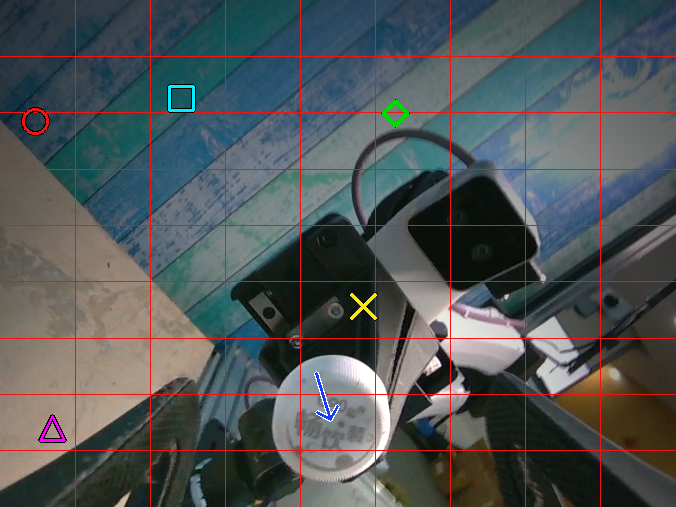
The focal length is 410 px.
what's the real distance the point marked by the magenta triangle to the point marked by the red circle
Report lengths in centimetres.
50
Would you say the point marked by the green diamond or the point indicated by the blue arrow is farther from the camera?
point marked by the green diamond
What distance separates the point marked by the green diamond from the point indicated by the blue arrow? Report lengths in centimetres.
62
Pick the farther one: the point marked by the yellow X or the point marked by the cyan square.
point marked by the cyan square
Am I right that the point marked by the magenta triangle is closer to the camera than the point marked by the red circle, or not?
yep
